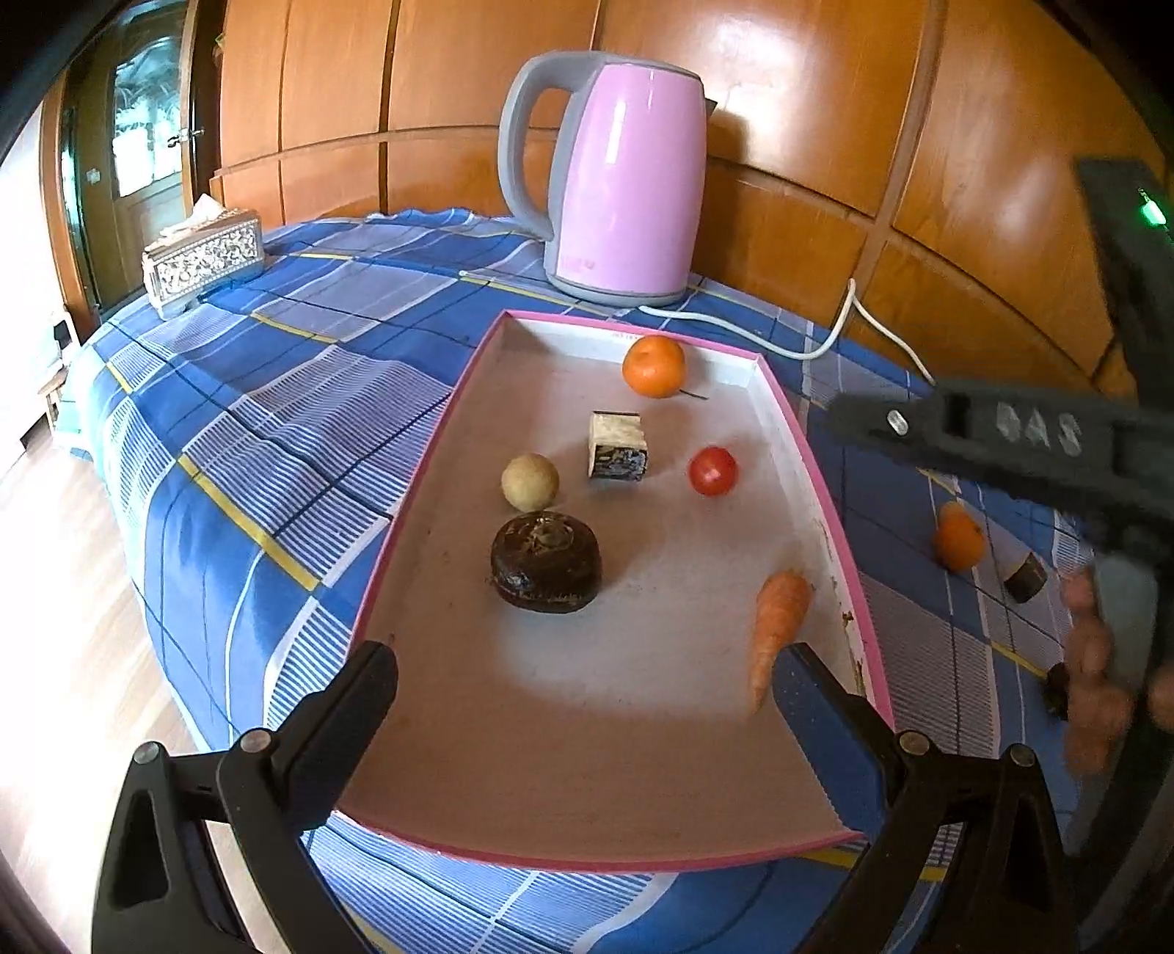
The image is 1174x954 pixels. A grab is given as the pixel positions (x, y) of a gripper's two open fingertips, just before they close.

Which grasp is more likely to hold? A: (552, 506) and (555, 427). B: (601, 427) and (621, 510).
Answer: B

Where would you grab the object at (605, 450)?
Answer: [[564, 461], [659, 469]]

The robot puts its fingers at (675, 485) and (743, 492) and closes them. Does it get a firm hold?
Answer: Yes

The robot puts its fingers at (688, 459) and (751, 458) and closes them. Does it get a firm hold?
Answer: No

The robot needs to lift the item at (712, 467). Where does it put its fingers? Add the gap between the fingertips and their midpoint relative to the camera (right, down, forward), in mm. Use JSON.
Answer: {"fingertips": [[673, 485], [744, 487]], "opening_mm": 40, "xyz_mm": [63, -12, 219]}

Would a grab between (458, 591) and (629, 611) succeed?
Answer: Yes

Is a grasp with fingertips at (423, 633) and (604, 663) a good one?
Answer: No

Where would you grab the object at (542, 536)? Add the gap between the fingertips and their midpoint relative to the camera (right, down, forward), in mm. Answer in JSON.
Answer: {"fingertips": [[467, 568], [625, 580]], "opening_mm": 62, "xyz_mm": [-14, 25, 173]}

